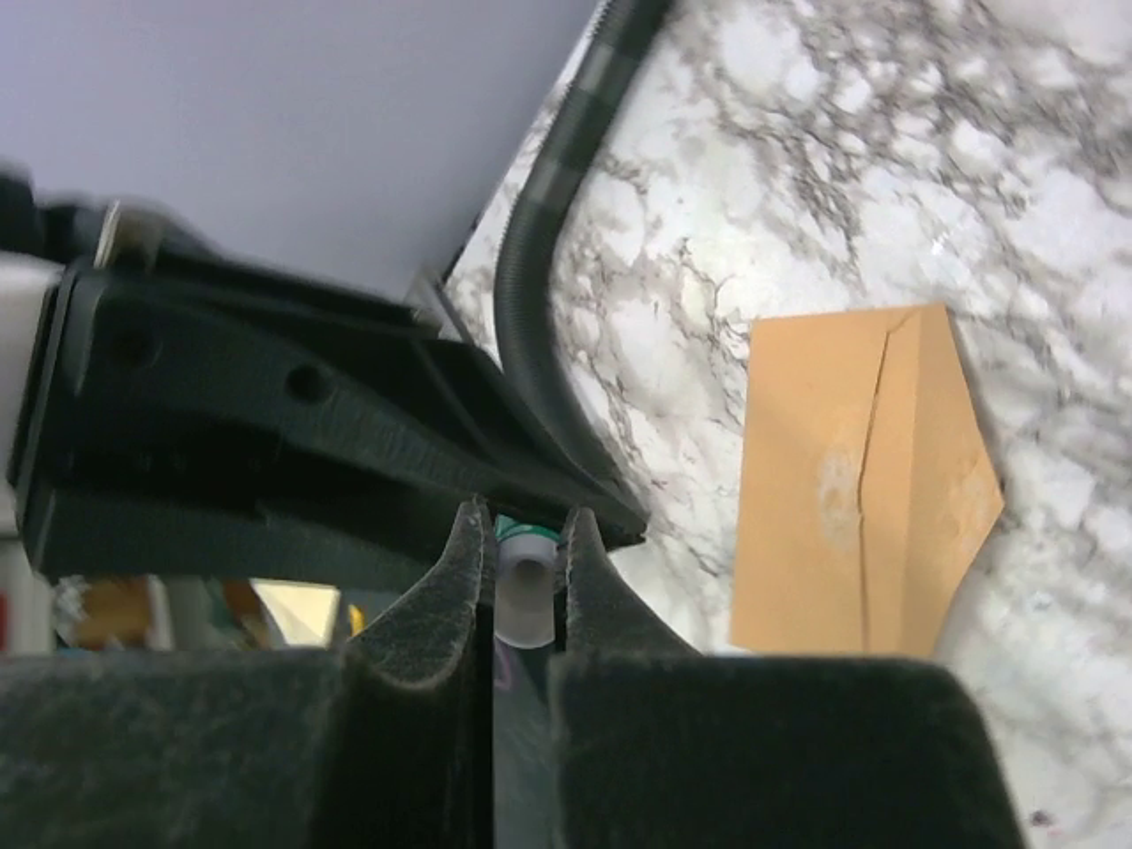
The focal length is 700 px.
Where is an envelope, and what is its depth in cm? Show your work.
Location: (871, 496)
Edge pixels: (743, 472), (998, 487)
Size in pixels = √((998 - 743)² + (487 - 472)²) = 255 px
Actual size ≈ 15.7 cm
Distance from the camera = focal length · actual size / size in pixels = 700 · 15.7 / 255 = 43.1 cm
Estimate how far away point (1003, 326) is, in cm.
36.6
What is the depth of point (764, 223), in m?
0.479
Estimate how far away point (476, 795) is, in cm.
6.2
